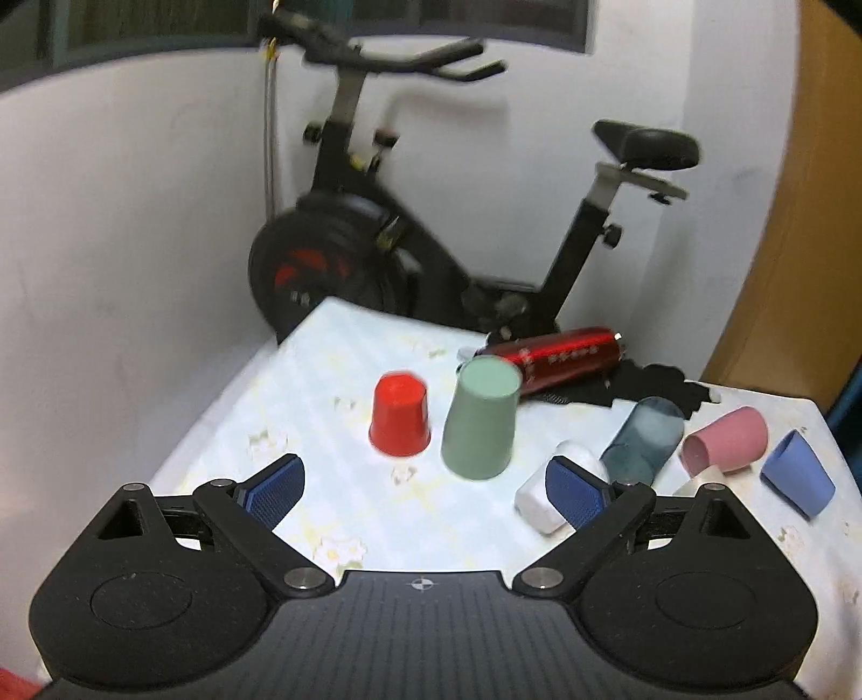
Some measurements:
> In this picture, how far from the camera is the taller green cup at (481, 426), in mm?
328 mm
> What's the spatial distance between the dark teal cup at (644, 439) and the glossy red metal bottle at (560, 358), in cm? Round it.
13 cm
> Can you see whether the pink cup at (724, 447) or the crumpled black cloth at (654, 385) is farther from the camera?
the crumpled black cloth
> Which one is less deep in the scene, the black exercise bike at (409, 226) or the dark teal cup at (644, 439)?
the dark teal cup
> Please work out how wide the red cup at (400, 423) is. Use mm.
52 mm
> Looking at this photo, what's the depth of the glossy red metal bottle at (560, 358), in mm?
428 mm
